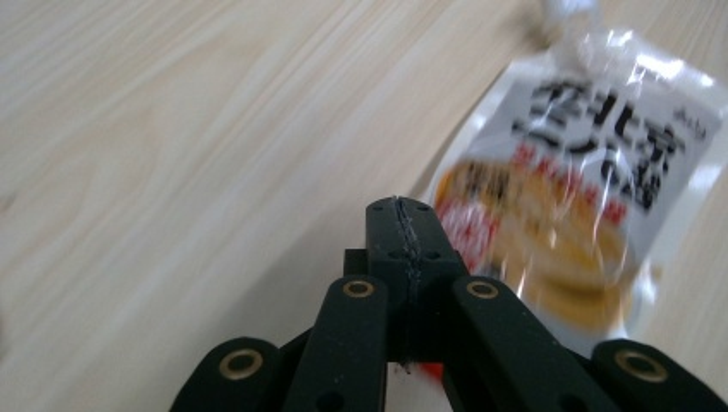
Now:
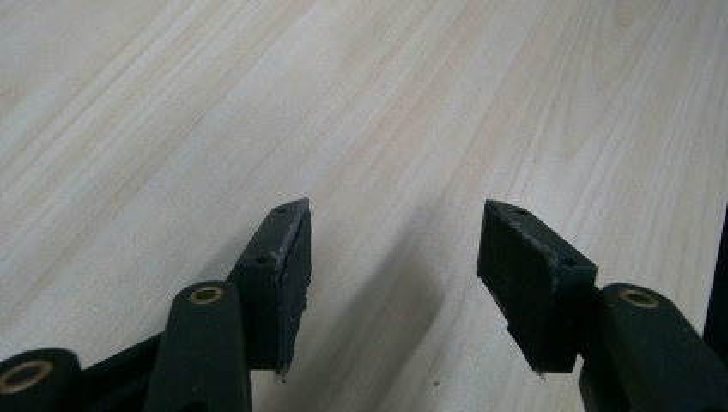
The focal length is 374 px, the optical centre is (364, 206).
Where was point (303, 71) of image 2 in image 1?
[458, 43]
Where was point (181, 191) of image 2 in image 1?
[367, 131]
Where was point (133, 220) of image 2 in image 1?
[334, 150]
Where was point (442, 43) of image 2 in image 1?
[577, 22]
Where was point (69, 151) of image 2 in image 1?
[288, 97]
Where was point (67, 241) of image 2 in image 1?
[290, 161]
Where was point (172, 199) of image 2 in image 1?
[361, 137]
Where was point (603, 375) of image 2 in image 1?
on the gripper
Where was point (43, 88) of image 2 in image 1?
[269, 51]
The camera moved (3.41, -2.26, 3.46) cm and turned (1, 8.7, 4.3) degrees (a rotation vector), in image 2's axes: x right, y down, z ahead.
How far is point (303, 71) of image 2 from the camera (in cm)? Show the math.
In image 1: (458, 43)
Lens distortion: small
Corrected for the turn = (458, 43) rotated by (-1, -8.7, -4.3) degrees = (387, 50)
Parallax in x = 387 - 303 = 84 px
Pixels from centre = 387 - 364 = 23 px
Depth = (focal length * move right - pixels from centre * move ahead) / parallax = (374 * 3.41 - 23 * 3.46) / 84 = (1275.34 - 79.58) / 84 = 1195.76 / 84 = 14.2 cm
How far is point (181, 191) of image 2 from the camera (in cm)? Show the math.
In image 1: (367, 131)
Lens distortion: small
Corrected for the turn = (367, 131) rotated by (-1, -8.7, -4.3) degrees = (305, 139)
Parallax in x = 305 - 181 = 124 px
Pixels from centre = 305 - 364 = -59 px
Depth = (focal length * move right - pixels from centre * move ahead) / parallax = (374 * 3.41 - (-59) * 3.46) / 124 = (1275.34 - (-204.14)) / 124 = 1479.48 / 124 = 11.9 cm
